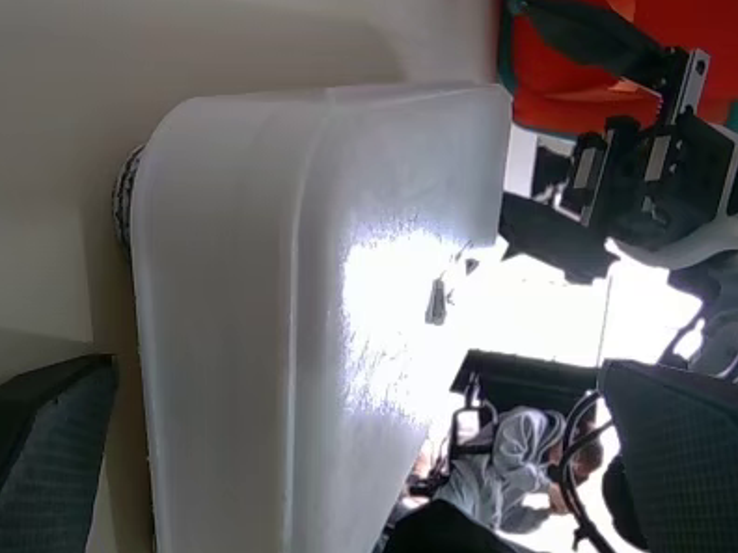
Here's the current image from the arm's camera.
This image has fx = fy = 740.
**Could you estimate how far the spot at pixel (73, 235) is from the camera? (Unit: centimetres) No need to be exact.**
9 centimetres.

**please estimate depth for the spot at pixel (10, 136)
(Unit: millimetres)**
79 millimetres.

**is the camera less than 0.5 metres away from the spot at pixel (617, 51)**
Yes.

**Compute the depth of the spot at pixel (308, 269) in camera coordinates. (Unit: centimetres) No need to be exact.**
8 centimetres.

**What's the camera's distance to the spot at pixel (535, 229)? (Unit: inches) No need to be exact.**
12 inches.

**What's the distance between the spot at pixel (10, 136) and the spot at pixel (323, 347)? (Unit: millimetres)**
42 millimetres.

